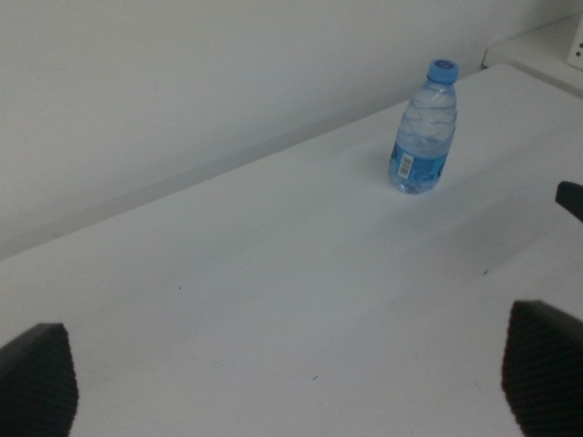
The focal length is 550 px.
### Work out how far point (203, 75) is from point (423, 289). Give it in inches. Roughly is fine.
14 in

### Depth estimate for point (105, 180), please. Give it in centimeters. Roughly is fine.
66 cm

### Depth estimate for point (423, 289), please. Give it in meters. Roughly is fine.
0.58 m

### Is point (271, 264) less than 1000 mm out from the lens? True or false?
true

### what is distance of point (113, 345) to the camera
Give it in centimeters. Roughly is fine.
51 cm

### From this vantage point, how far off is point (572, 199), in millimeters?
468 mm

